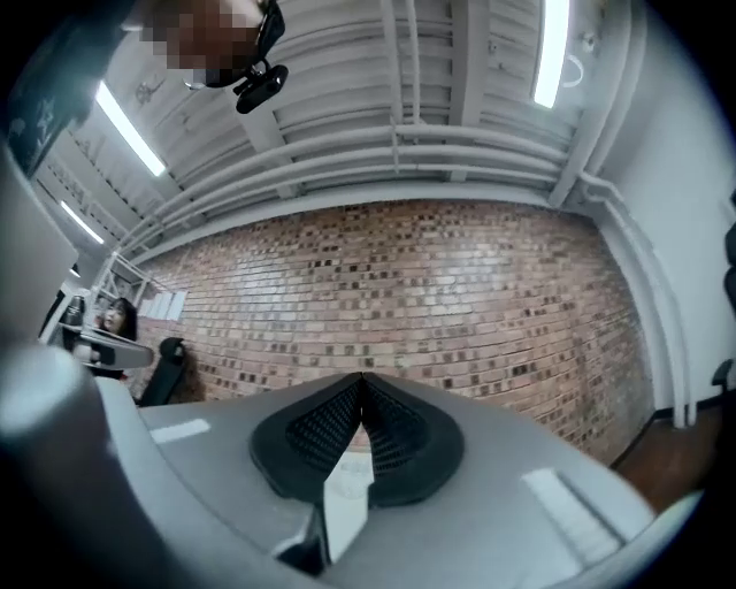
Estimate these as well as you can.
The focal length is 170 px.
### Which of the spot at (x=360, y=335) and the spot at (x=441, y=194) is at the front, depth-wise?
the spot at (x=360, y=335)

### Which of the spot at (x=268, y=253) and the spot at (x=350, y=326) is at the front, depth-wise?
the spot at (x=350, y=326)

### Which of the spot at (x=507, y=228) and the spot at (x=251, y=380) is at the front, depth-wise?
the spot at (x=251, y=380)

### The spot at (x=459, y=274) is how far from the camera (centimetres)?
91.1 cm

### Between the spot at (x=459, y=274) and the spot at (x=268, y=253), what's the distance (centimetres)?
129.4 cm

